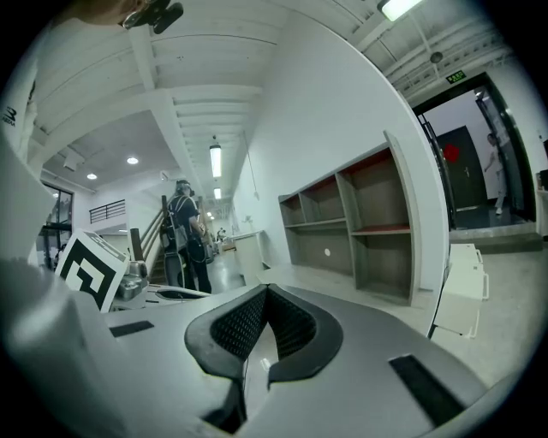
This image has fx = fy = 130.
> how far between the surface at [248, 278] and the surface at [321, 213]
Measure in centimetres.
117.6 cm.
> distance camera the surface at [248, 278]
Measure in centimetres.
146.9 cm.
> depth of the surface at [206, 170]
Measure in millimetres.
2800 mm.
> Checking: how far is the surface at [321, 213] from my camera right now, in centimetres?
78.7 cm.
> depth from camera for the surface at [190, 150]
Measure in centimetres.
197.7 cm.
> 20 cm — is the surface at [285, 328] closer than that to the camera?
Yep.
